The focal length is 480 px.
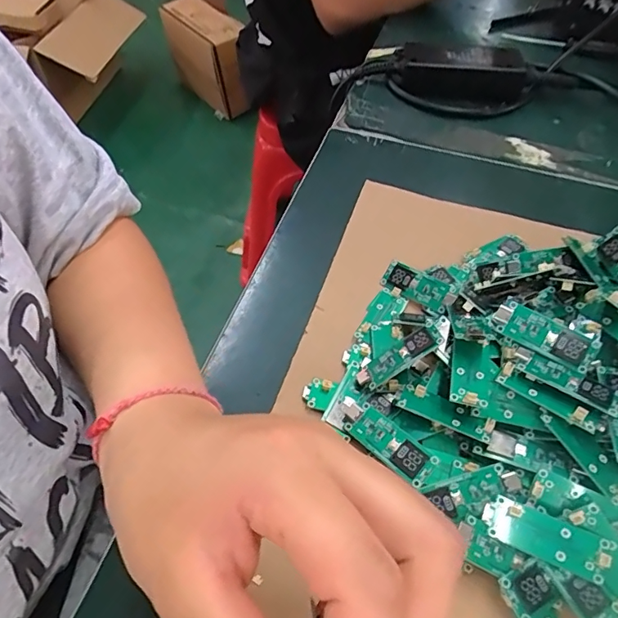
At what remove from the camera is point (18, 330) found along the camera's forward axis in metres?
0.195

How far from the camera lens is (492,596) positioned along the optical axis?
0.696ft

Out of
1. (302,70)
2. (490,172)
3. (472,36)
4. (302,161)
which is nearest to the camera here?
(490,172)

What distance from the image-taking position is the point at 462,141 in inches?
16.85

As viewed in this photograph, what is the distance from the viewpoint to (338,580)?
4.15 inches

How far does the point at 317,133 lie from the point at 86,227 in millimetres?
603

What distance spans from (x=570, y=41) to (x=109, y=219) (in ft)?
1.641

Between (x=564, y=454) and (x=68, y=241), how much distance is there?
0.921 ft

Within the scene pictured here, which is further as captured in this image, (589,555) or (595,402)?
(595,402)

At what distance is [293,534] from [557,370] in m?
0.183

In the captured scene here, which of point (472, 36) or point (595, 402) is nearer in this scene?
point (595, 402)

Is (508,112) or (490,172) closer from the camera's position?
(490,172)

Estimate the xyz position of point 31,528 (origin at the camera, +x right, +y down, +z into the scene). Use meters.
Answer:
(-0.113, 0.089, 0.197)

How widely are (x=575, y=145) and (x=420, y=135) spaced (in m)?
0.138

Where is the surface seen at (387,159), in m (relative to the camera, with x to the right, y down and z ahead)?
(0.069, -0.131, 0.424)

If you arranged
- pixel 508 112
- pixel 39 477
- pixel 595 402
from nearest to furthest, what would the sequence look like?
pixel 39 477, pixel 595 402, pixel 508 112

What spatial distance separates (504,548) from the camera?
0.708 feet

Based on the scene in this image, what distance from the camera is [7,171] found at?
22.5 centimetres

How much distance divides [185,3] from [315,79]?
3.426 ft

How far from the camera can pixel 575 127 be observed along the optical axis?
444 mm

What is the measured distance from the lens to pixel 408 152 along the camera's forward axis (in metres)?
0.419

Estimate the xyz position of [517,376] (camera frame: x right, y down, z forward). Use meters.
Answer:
(0.107, 0.034, 0.246)

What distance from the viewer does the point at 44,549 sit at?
0.207 metres
